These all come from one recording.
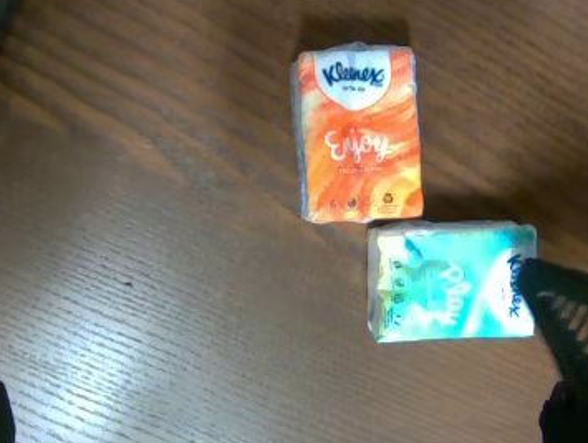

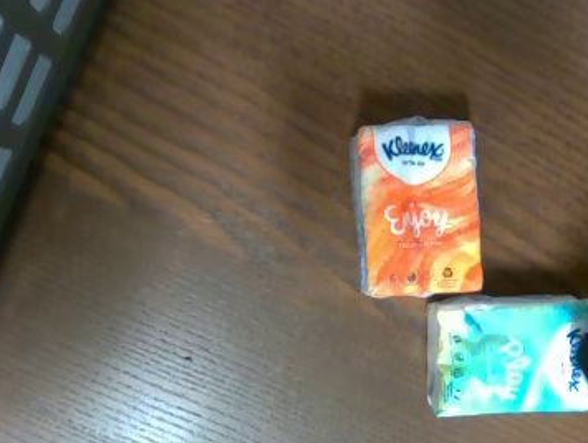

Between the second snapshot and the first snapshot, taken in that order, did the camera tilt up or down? down
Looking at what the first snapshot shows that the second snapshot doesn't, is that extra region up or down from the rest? down
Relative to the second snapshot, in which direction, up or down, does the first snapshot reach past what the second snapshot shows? down
